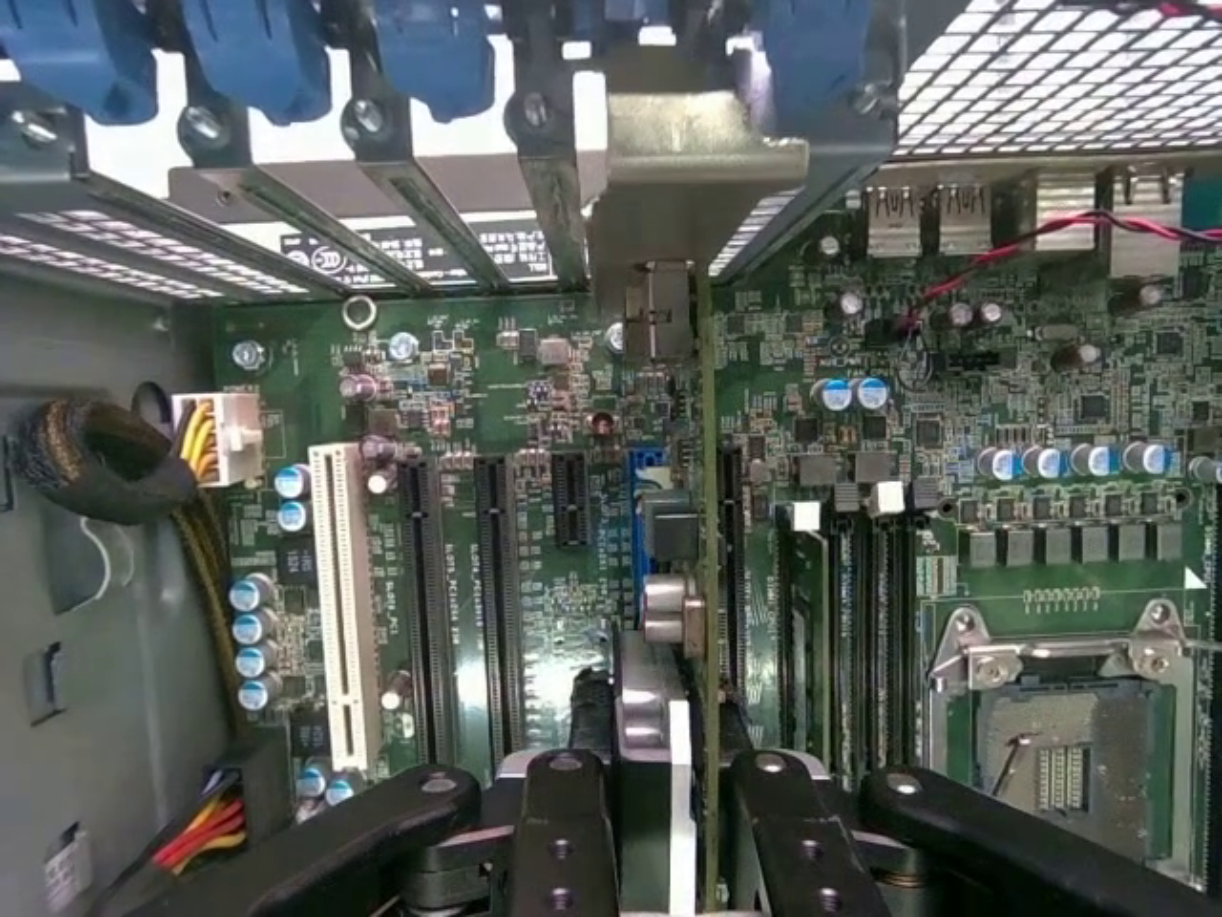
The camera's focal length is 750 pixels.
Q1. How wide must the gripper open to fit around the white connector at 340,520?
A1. About 13 mm.

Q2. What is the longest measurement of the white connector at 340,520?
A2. About 86 mm.

